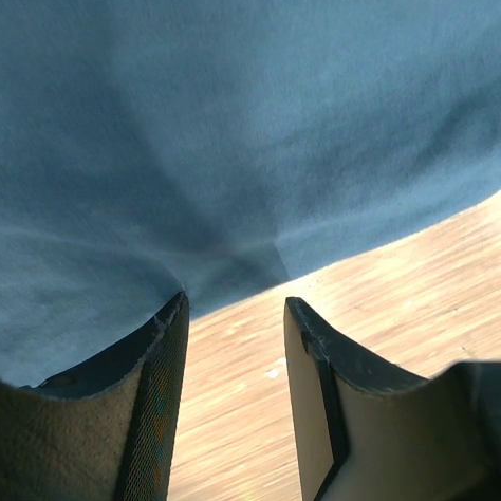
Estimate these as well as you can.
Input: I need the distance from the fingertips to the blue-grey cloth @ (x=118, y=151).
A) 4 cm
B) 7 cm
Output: B
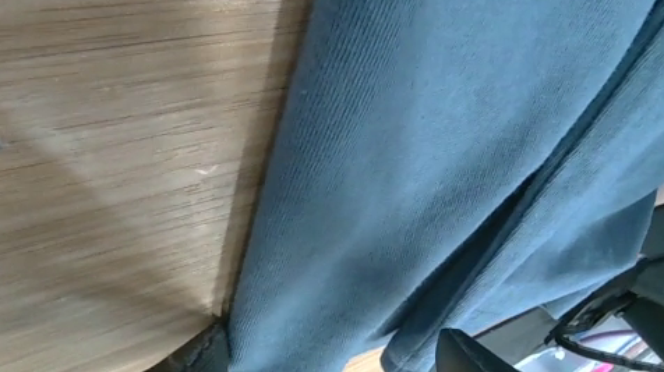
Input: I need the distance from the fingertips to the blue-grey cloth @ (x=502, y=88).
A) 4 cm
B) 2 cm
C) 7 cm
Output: C
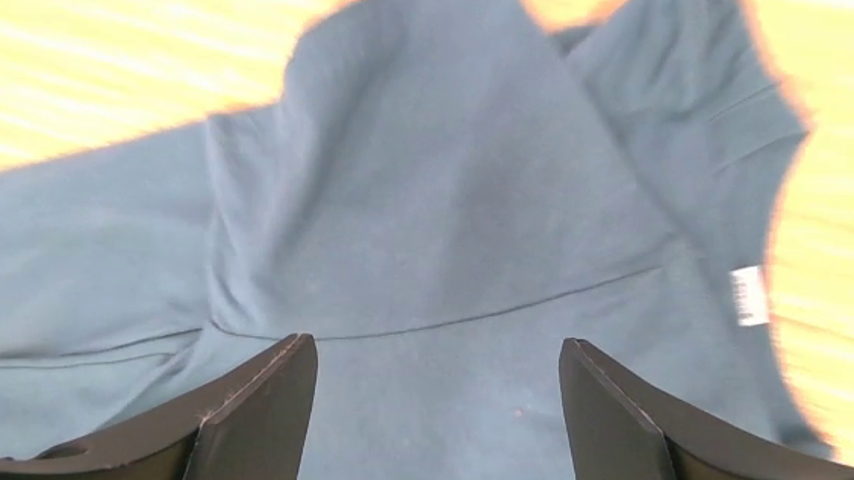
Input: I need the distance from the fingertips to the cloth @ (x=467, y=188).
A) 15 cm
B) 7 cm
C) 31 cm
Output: A
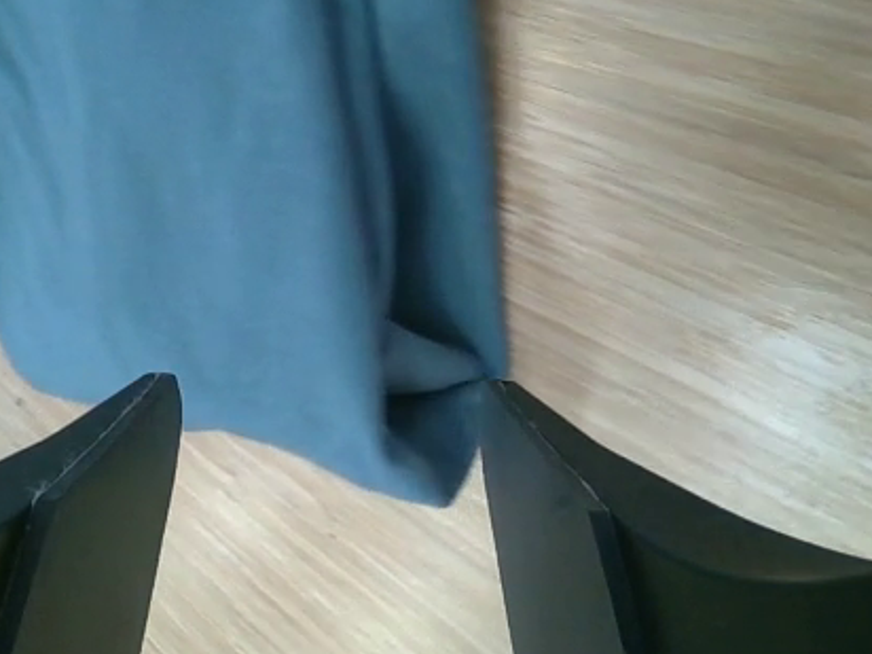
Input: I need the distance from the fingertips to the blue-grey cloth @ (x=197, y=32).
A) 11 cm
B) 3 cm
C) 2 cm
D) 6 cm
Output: A
